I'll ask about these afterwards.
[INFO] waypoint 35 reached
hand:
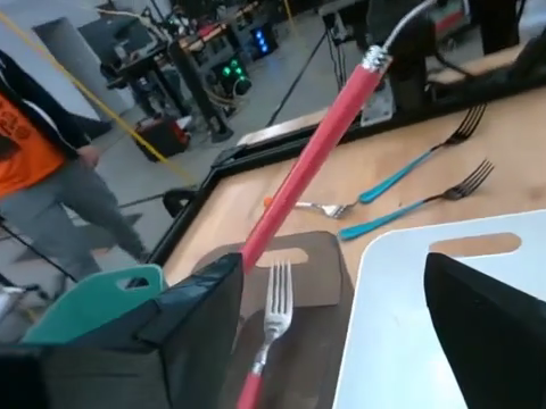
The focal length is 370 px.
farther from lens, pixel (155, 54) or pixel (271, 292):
Pixel (155, 54)
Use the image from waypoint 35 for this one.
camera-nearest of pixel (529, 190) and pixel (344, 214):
Pixel (529, 190)
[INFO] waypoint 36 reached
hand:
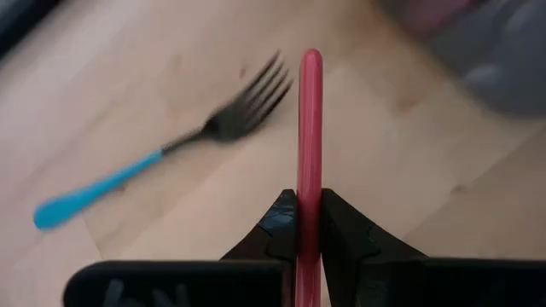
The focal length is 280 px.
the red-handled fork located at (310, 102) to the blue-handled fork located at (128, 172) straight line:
14.9 cm
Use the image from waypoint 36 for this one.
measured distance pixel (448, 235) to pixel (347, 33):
13.2 cm
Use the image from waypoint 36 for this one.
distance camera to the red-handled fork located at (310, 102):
10.2 cm
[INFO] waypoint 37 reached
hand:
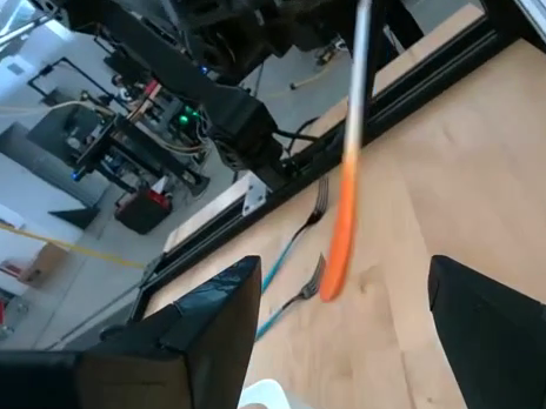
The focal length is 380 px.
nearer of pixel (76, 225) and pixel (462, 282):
Pixel (462, 282)
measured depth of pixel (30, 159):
551.4 cm
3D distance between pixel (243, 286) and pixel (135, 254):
442.0 cm
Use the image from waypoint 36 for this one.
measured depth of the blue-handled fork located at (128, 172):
19.1 cm
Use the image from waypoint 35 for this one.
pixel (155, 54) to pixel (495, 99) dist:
432.9 cm
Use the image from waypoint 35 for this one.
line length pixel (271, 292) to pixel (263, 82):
508.6 cm
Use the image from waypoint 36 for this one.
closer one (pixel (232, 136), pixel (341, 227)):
Pixel (341, 227)
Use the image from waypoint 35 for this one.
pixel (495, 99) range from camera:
48.2 cm
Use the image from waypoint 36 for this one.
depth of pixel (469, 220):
13.9 cm
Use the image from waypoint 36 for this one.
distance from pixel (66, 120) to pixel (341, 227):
23.6 cm
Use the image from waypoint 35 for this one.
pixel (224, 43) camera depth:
518.3 cm
